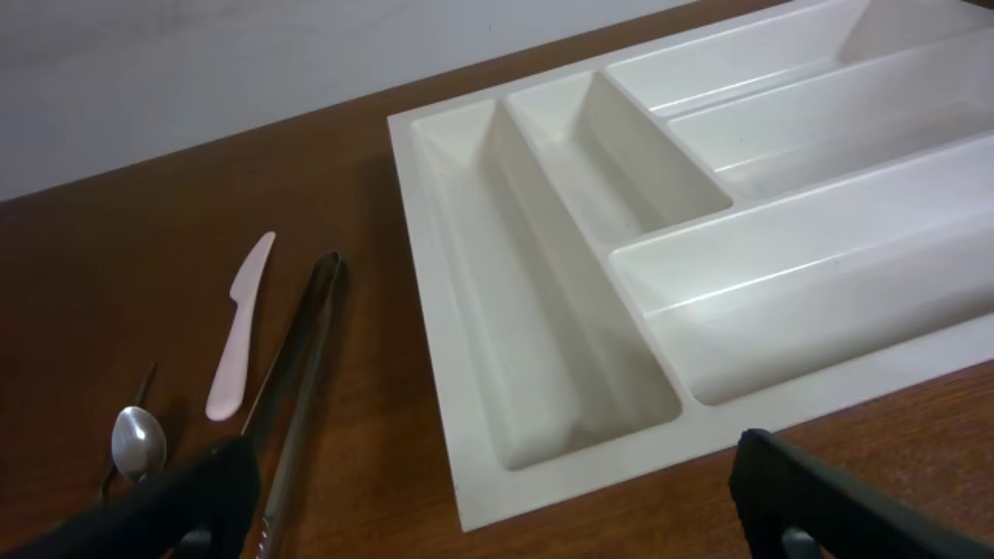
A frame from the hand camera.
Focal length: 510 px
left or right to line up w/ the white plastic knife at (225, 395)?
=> left
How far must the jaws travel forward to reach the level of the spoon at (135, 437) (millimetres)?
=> 126 millimetres
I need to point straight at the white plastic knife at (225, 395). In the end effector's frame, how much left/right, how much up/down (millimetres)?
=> left 159 millimetres and down 117 millimetres
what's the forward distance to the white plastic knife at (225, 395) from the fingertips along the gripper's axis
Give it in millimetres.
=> 162 millimetres
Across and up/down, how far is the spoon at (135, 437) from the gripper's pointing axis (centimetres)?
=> left 18.9 centimetres and down 11.5 centimetres
